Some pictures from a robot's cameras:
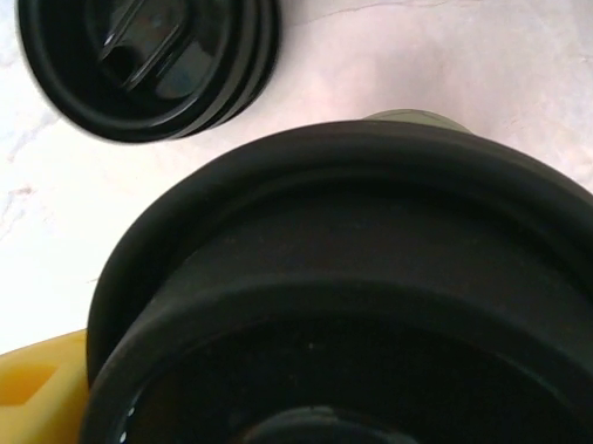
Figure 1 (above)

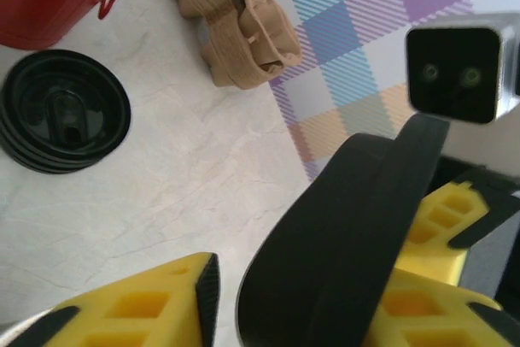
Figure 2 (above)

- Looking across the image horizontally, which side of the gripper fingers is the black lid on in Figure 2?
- Left.
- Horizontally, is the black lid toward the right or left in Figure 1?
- Right.
